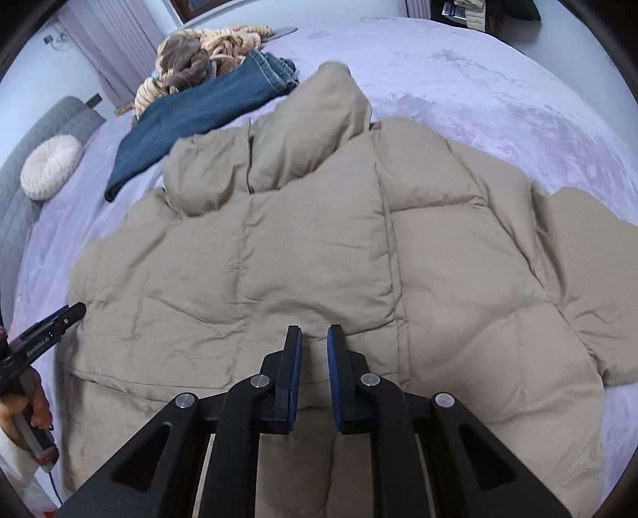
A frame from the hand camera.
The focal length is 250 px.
- farther from camera: the spot at pixel (171,369) than the spot at pixel (198,403)?
- Yes.
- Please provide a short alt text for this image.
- A robot or hand-held gripper is positioned over clothing laid out on a bed.
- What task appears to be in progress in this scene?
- Grippers appear to be folding or arranging a garment that is spread out on a bed.
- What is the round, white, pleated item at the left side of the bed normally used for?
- It appears to be a cushion, which is normally used for comfort or decoration.
